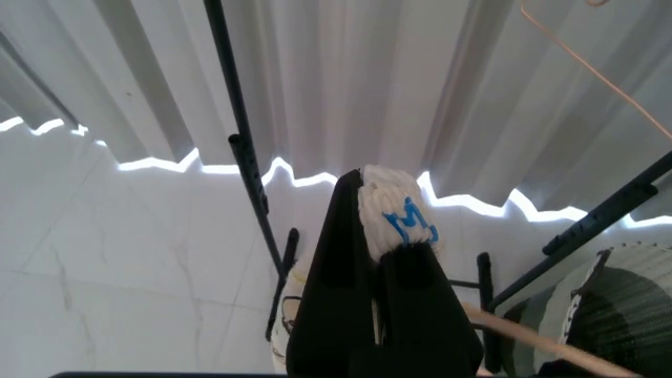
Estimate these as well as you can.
straight-line distance the surface at (637, 158) to the surface at (261, 281): 133.2 centimetres
distance camera to the surface at (418, 106): 106.7 centimetres
the surface at (496, 130) distance to camera: 109.4 centimetres
viewer distance to the surface at (221, 138): 132.9 centimetres
the surface at (60, 254) → the surface at (496, 130) length: 158.5 centimetres
